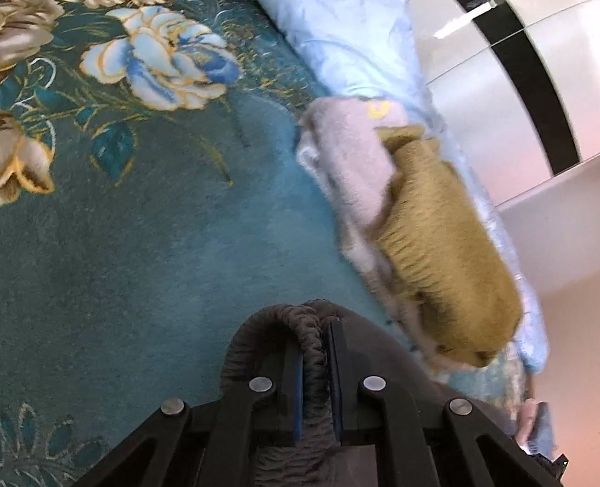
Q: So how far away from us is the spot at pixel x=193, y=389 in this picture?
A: 141 millimeters
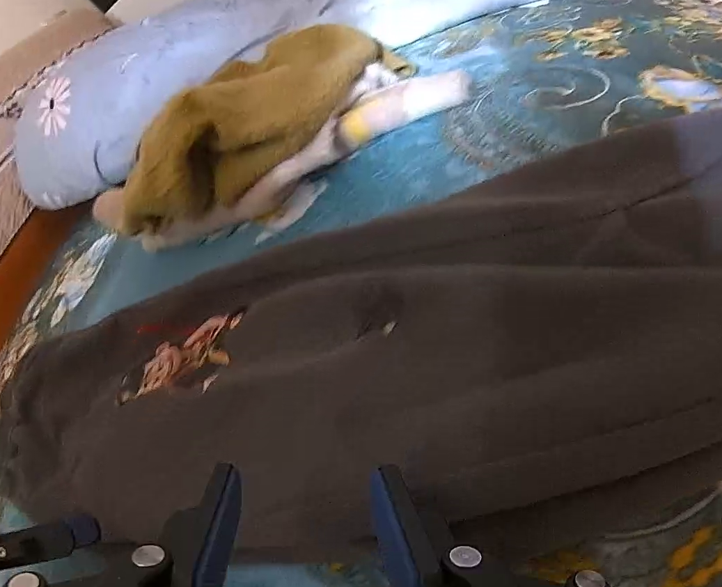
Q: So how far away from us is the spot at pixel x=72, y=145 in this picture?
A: 761 millimeters
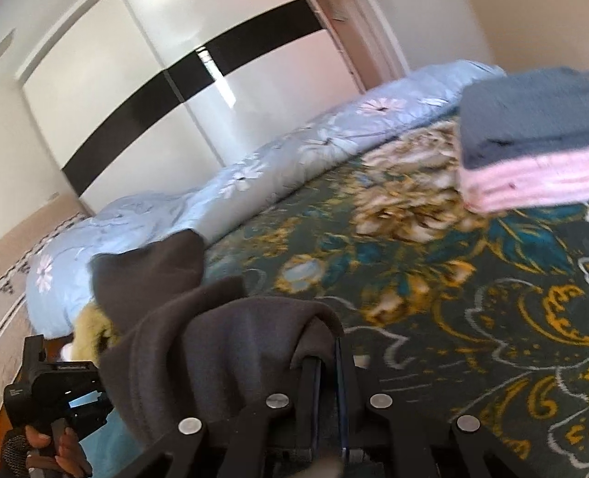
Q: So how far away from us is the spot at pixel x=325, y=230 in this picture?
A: 411 millimeters
